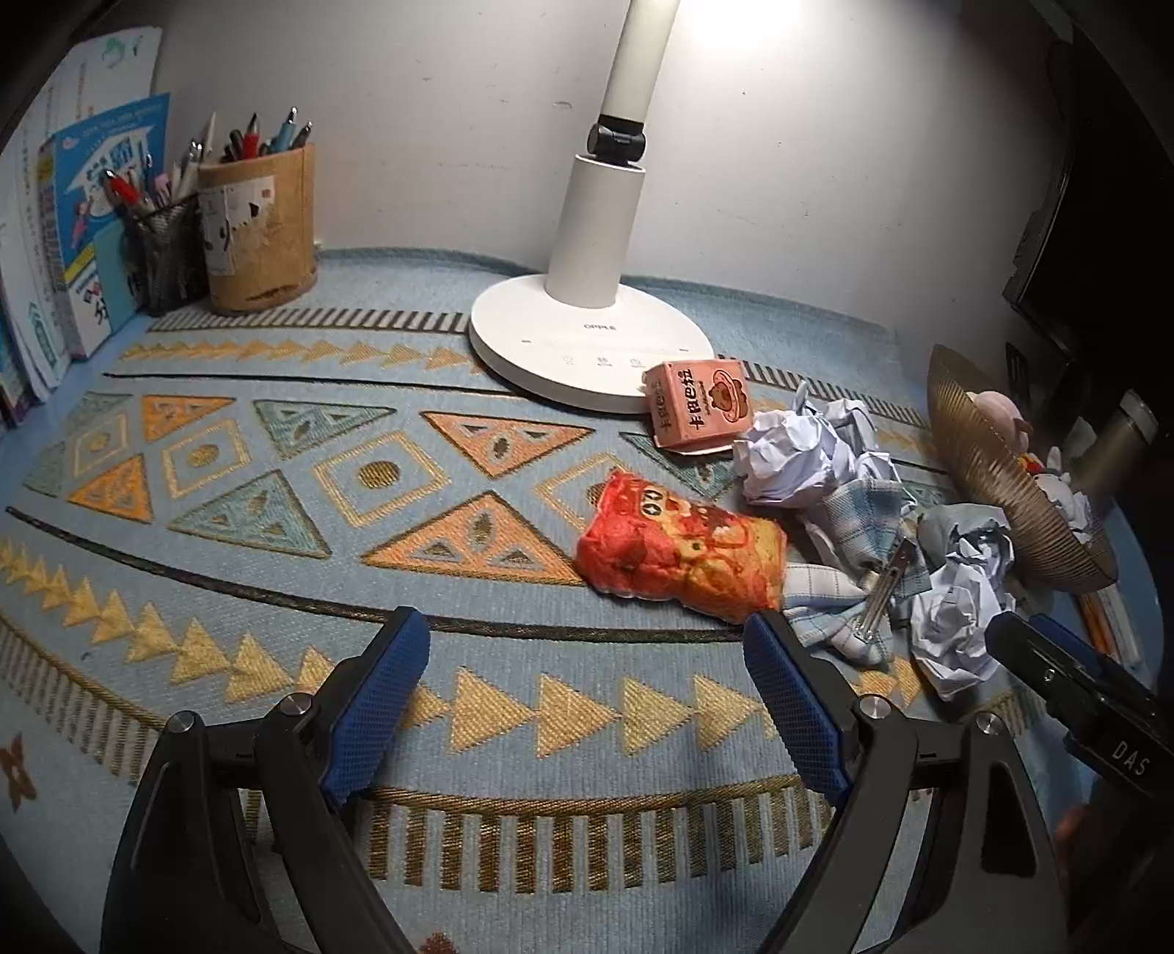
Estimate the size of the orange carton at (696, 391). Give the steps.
Actual span: about 4.4 cm
Endpoints: (691, 361), (707, 448)
Apparent span = sqrt((707 - 691)^2 + (448 - 361)^2) = 88 px
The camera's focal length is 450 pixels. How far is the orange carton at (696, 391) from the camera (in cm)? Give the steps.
Depth = focal length * actual span / apparent span = 450 * 4.4 / 88 = 22.5 cm
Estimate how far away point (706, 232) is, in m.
0.317
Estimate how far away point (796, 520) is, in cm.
21.0
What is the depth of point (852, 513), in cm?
16.9
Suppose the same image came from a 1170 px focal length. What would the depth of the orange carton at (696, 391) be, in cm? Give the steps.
Depth = focal length * actual span / apparent span = 1170 * 4.4 / 88 = 58.5 cm
